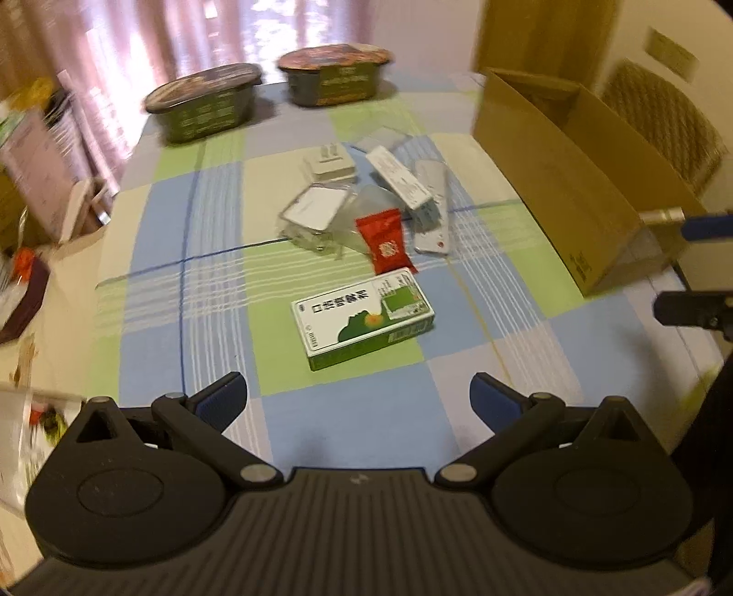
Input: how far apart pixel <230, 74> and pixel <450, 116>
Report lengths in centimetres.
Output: About 38.7 centimetres
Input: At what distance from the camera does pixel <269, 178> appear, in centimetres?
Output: About 42.8 centimetres
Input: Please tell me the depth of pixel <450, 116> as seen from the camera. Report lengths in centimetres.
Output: About 54.1 centimetres
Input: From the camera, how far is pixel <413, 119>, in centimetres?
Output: About 52.5 centimetres
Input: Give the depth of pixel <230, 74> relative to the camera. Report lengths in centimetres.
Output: About 45.1 centimetres
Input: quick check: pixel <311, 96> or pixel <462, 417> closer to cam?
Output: Pixel <462, 417>
